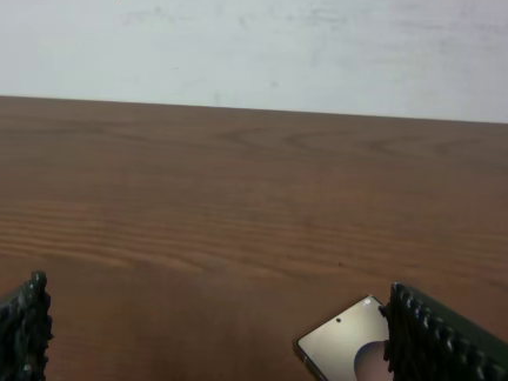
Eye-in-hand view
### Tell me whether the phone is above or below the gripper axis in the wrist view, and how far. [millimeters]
down: 149

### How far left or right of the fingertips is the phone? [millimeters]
right: 75

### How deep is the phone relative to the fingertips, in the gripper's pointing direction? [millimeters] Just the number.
105

